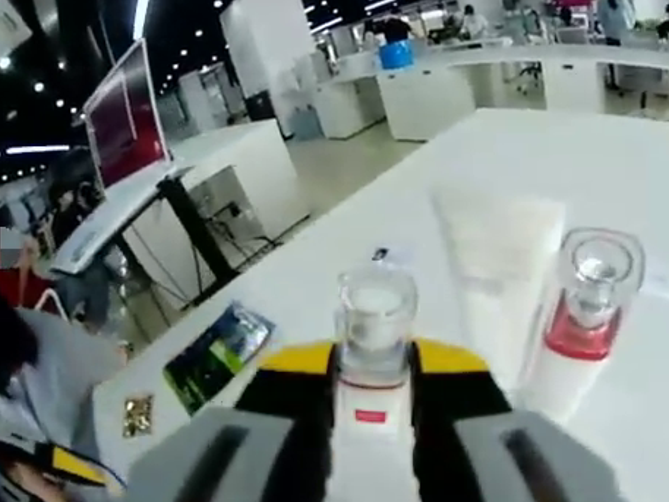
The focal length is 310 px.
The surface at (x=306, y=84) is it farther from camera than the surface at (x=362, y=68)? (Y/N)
Y
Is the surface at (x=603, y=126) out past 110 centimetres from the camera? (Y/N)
N
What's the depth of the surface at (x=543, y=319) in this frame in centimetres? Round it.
12
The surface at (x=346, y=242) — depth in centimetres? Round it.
46
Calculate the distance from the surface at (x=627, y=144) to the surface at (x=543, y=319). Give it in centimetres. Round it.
59
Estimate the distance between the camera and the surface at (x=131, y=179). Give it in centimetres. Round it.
50
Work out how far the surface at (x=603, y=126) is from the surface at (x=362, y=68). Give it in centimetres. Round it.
314
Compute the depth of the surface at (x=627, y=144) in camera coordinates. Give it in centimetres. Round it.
37
